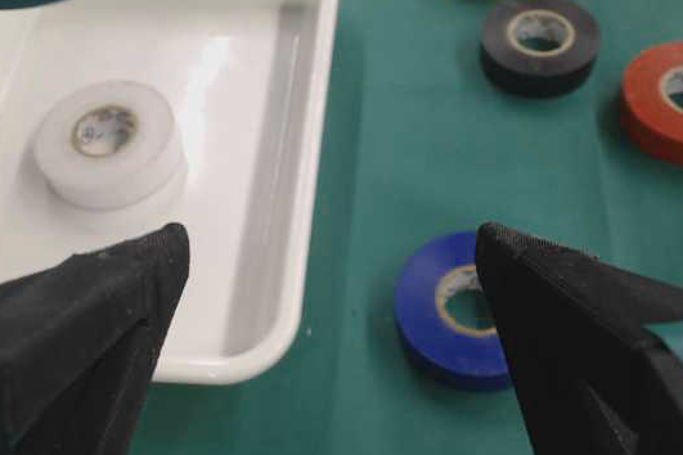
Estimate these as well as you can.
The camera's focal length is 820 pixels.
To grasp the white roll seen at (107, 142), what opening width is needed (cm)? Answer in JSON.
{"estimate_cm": 7.5}
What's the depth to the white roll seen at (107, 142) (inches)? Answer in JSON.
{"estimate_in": 17.7}
